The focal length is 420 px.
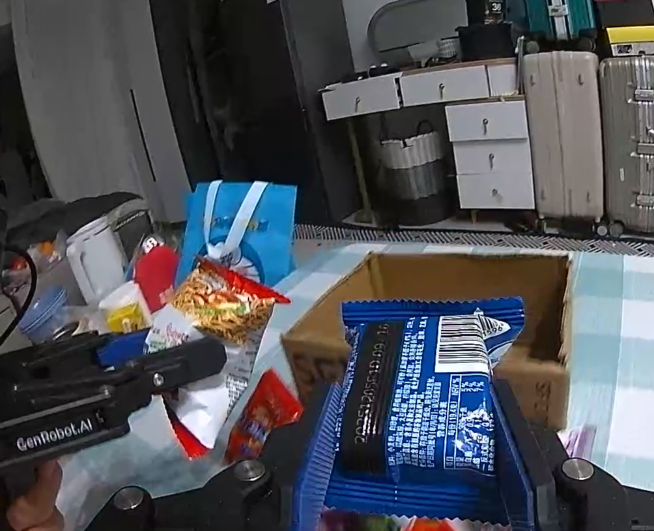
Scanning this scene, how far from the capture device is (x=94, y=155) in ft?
10.89

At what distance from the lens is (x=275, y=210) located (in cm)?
78.8

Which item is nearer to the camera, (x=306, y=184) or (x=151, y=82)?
(x=306, y=184)

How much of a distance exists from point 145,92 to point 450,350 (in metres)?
3.83

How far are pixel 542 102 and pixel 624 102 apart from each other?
371mm

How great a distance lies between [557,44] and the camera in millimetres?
1478

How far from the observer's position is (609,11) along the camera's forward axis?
1290mm

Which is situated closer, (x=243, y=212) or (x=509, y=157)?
(x=243, y=212)

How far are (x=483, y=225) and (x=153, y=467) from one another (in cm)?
197.8

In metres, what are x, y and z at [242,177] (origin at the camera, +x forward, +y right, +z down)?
(2.967, -0.630, -0.633)

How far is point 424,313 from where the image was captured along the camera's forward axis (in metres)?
0.14

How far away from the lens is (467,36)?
1697 millimetres

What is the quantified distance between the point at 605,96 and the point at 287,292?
160.2 centimetres

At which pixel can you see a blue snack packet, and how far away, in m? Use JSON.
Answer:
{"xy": [426, 395], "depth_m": 0.107}

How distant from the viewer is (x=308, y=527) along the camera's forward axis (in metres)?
0.07

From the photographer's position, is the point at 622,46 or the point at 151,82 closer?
the point at 622,46

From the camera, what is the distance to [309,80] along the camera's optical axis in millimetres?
2257

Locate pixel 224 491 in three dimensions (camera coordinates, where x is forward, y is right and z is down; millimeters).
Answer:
(71, -22, 43)
